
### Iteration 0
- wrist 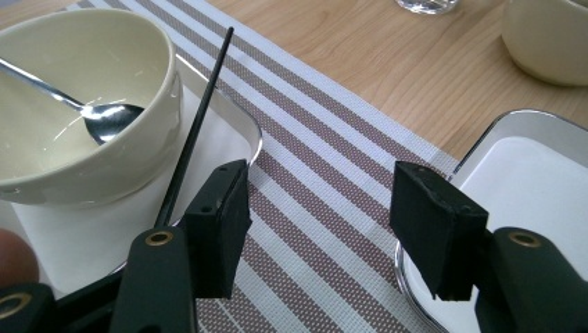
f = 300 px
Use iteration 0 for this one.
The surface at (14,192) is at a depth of 122 mm.
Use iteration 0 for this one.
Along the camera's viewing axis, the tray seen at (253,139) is 197 mm out.

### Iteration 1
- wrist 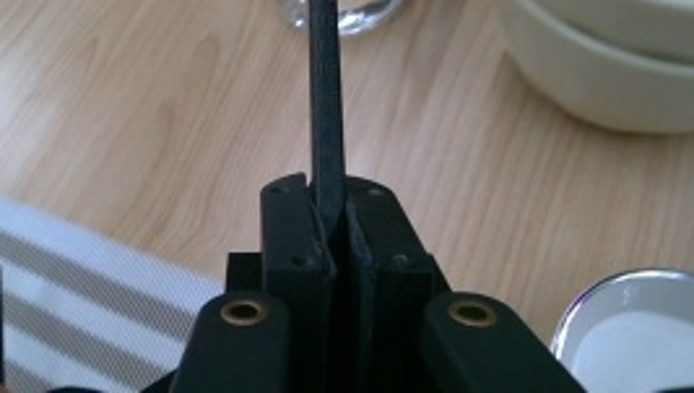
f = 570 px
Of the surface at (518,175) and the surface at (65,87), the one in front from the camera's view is the surface at (518,175).
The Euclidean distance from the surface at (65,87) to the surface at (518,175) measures 216 mm.
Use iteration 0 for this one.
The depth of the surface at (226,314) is 151 mm.

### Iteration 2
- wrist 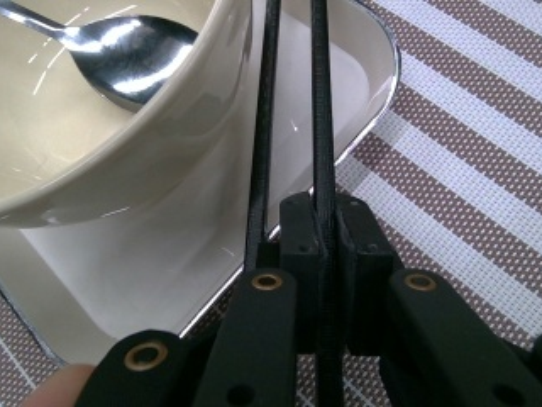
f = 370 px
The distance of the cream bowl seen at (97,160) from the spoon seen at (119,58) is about 64 mm.
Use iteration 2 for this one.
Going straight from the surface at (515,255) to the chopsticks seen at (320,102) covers 78 mm.
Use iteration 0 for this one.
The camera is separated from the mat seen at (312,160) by 198 mm.
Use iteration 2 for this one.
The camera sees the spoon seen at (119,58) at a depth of 119 mm.
